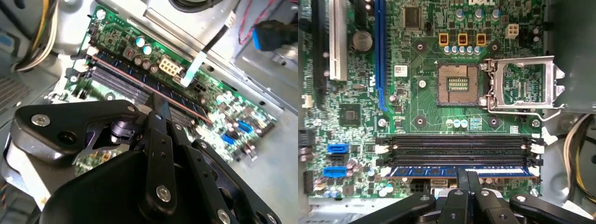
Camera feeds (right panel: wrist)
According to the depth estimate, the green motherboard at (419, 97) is 0.217 metres from the camera.
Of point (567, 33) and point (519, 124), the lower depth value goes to point (567, 33).
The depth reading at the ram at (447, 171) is 0.199 metres.
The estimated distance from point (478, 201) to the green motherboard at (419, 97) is 0.133 metres.
